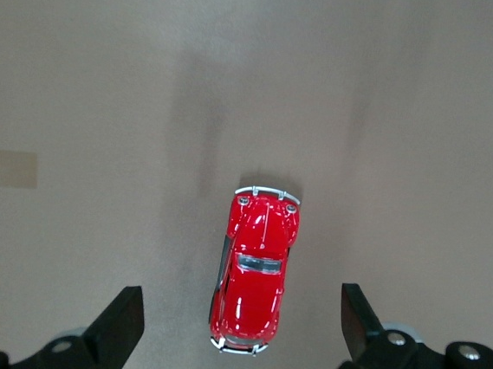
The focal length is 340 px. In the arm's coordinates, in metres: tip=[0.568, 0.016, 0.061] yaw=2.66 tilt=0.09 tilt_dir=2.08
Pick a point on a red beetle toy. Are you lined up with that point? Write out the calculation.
Red beetle toy: at (253, 281)
Going straight down, the gripper lands at: (243, 264)
Offset right in the picture ≈ 0.006 m
Offset up in the picture ≈ -0.011 m
Picture right, in the arm's axes = (cos(yaw), sin(yaw)) = (cos(2.66), sin(2.66)) = (-0.886, 0.463)
Picture up, in the arm's axes = (-sin(yaw), cos(yaw)) = (-0.463, -0.886)
Move = offset right × picture right + offset up × picture up = 0.006 × (-0.886, 0.463) + (-0.011) × (-0.463, -0.886) = (0.000, 0.013) m
Target = tip + move = (0.568, 0.016) + (0.000, 0.013) = (0.568, 0.029) m
Distance to move = √(0.000² + 0.013²) = 0.013 m
Lined up (within 0.02 m)? 0.013 < 0.02, so yes
